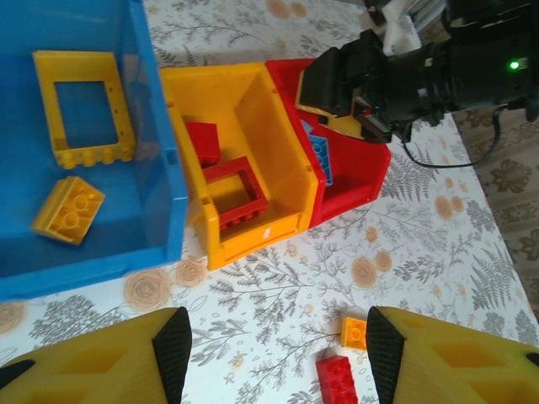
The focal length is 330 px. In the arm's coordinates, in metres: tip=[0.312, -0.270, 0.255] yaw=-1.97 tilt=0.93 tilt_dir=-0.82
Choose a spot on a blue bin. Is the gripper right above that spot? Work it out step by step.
Blue bin: pixel (136, 233)
Going straight down, the gripper lands at: (151, 327)
Gap right in the image ≈ -0.024 m
Gap up in the image ≈ 0.082 m
Image right, in the arm's axes = (cos(yaw), sin(yaw)) = (cos(-1.97), sin(-1.97)) = (-0.389, -0.921)
Image up, in the arm's axes = (-sin(yaw), cos(yaw)) = (0.921, -0.389)
Move = gap right × image right + gap up × image up = -0.024 × (-0.389, -0.921) + 0.082 × (0.921, -0.389) = (0.085, -0.010) m
New position = tip + move = (0.312, -0.270) + (0.085, -0.010) = (0.397, -0.280) m
Length of the move = √(0.085² + (-0.010)²) = 0.086 m
Lined up (within 0.02 m)? 0.086 ≥ 0.02, so no
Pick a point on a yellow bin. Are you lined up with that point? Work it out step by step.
Yellow bin: pixel (234, 97)
Going straight down, the gripper lands at: (151, 327)
Gap right in the image ≈ 0.055 m
Gap up in the image ≈ 0.239 m
Image right, in the arm's axes = (cos(yaw), sin(yaw)) = (cos(-1.97), sin(-1.97)) = (-0.389, -0.921)
Image up, in the arm's axes = (-sin(yaw), cos(yaw)) = (0.921, -0.389)
Move = gap right × image right + gap up × image up = 0.055 × (-0.389, -0.921) + 0.239 × (0.921, -0.389) = (0.199, -0.144) m
New position = tip + move = (0.312, -0.270) + (0.199, -0.144) = (0.511, -0.414) m
Length of the move = √(0.199² + (-0.144)²) = 0.246 m
Lined up (within 0.02 m)? 0.246 ≥ 0.02, so no
